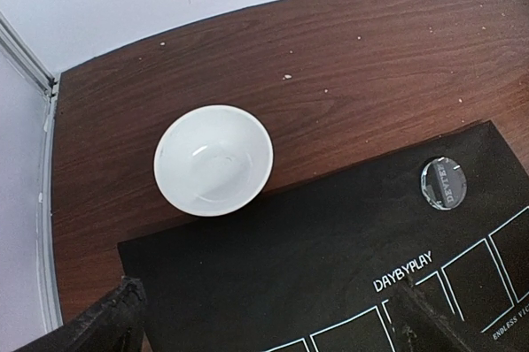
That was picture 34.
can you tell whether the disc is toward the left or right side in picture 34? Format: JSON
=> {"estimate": "right"}
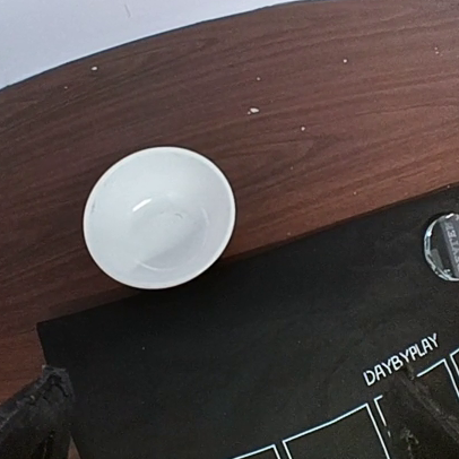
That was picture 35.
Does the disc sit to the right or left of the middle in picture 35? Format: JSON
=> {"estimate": "right"}
